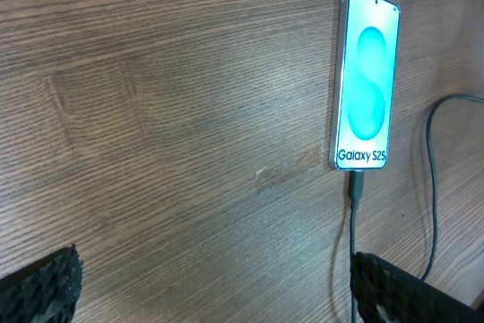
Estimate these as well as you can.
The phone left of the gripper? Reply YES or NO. NO.
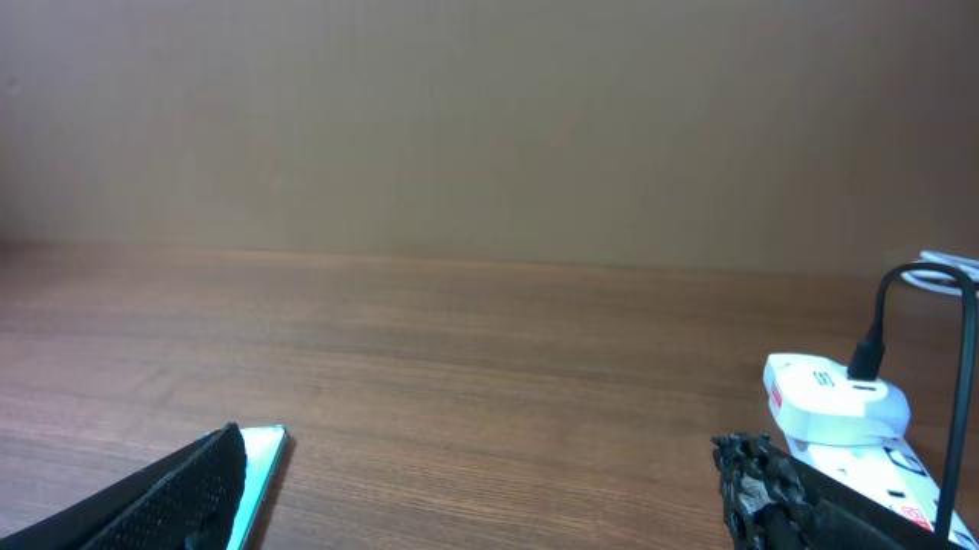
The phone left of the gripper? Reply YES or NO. YES.
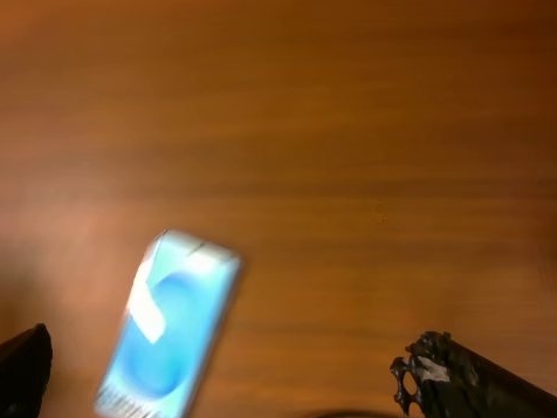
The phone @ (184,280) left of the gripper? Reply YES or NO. YES.
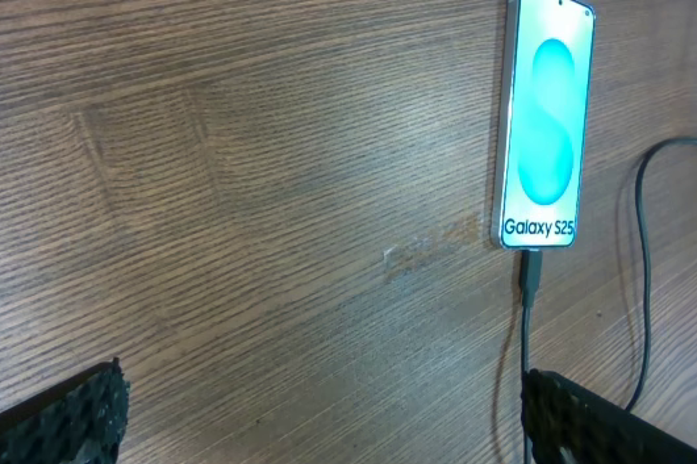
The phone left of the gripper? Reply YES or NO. NO.
